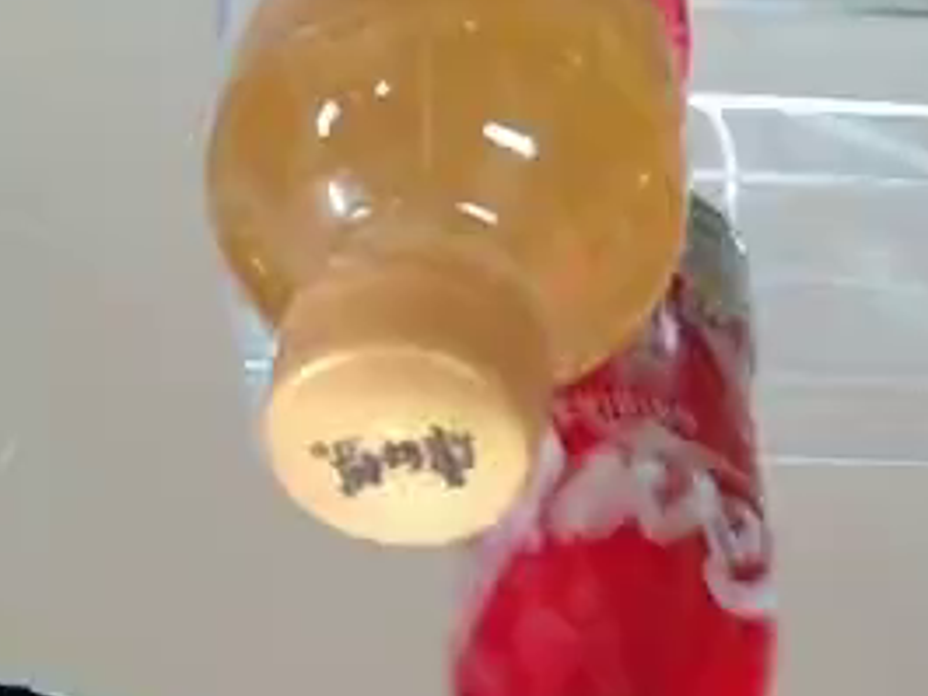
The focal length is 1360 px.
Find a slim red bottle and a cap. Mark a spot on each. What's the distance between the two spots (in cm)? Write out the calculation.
Slim red bottle: pixel (614, 666), depth ≈ 15.8 cm
Cap: pixel (411, 382), depth ≈ 13.7 cm
Gap across the image ≈ 3.8 cm
Depth gap = 15.8 - 13.7 = 2.1 cm
Total distance = √(gap across the image² + depth gap²) = √(3.8² + 2.1²) = 4.3 cm
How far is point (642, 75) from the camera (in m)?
0.181
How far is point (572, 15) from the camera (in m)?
0.176
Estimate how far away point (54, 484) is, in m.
0.563
